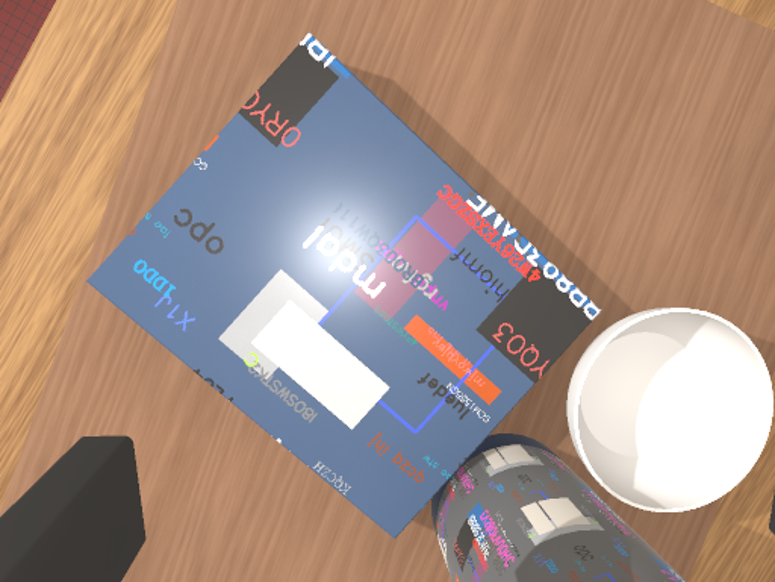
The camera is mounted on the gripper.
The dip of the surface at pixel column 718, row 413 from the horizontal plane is 50°.
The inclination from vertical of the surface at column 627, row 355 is 90°.
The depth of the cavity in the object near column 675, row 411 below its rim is 2.6 cm.
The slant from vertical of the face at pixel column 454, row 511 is 0°.
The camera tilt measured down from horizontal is 83°.
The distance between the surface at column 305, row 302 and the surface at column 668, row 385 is 16.3 cm.
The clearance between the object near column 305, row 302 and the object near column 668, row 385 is 0.8 cm.
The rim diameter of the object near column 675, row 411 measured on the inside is 8.0 cm.
